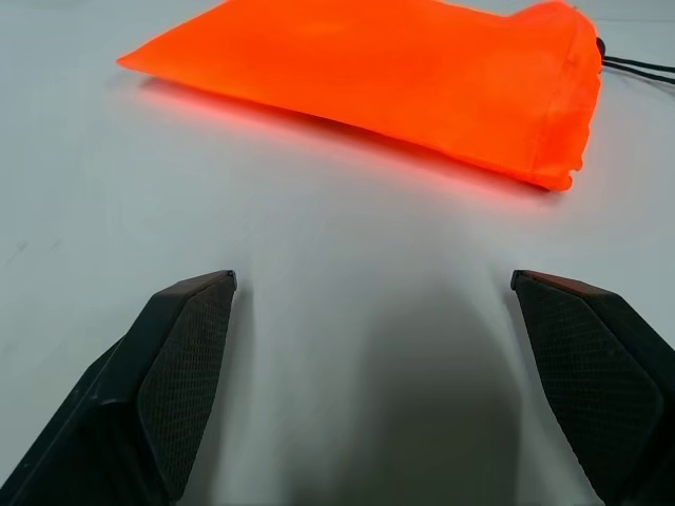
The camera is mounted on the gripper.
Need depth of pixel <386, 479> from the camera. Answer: Around 8.4cm
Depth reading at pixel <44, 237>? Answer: Around 12.4cm
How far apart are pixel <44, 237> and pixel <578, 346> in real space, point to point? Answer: Around 14.2cm
